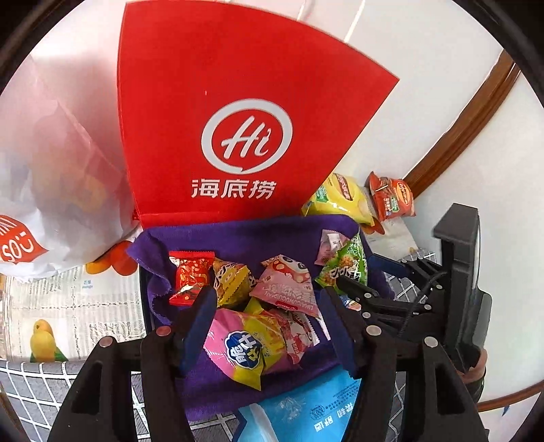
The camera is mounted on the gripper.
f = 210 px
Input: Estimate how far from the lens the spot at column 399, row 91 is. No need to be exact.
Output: about 0.25 metres
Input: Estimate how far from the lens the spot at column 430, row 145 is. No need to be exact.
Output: about 0.42 metres
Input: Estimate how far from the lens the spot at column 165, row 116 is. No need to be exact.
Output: about 0.13 metres
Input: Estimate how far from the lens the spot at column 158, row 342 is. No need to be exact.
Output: about 0.06 metres
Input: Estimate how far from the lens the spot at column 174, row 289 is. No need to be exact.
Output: about 0.21 metres
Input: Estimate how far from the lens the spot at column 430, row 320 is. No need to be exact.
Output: about 0.12 metres
